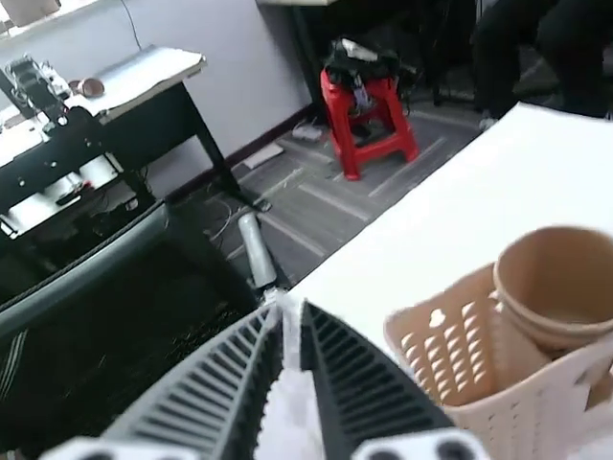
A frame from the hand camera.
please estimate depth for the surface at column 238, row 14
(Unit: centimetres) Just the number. 204.4
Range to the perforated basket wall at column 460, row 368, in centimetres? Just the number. 31.3
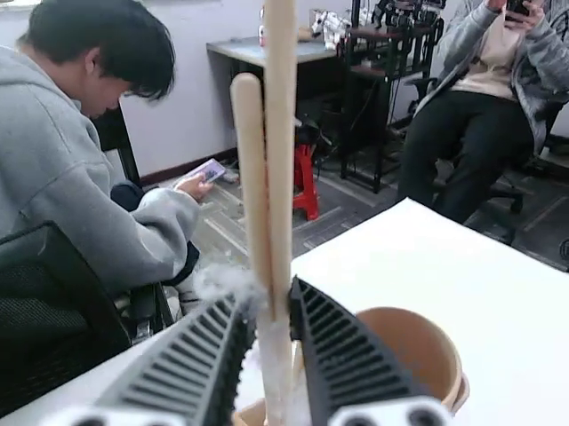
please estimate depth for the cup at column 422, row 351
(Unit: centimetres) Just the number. 26.4
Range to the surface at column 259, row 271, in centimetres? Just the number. 12.5
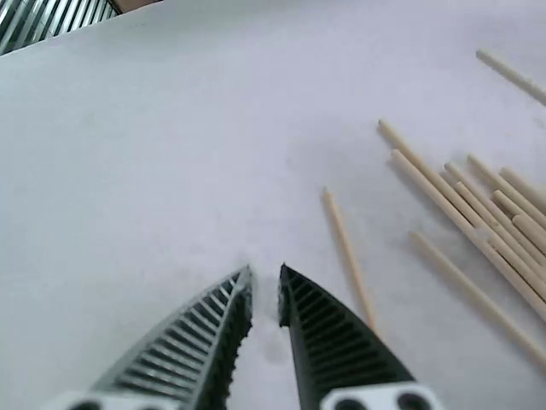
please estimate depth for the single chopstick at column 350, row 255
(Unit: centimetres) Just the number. 21.7
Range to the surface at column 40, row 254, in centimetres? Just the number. 29.2
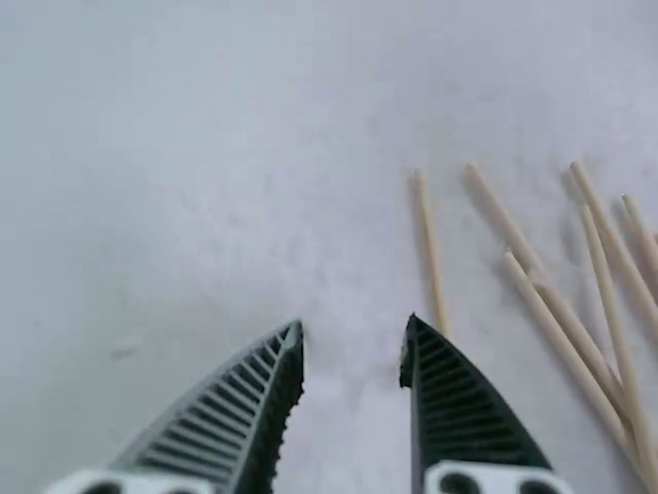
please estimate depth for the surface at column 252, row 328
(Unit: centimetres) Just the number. 21.3
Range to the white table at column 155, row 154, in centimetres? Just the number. 25.6
